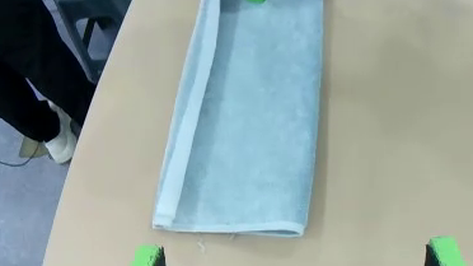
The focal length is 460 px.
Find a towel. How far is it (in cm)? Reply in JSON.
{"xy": [242, 138], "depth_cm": 48.3}
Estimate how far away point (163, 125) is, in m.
0.501
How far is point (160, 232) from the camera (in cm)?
44.3
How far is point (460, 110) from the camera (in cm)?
47.7
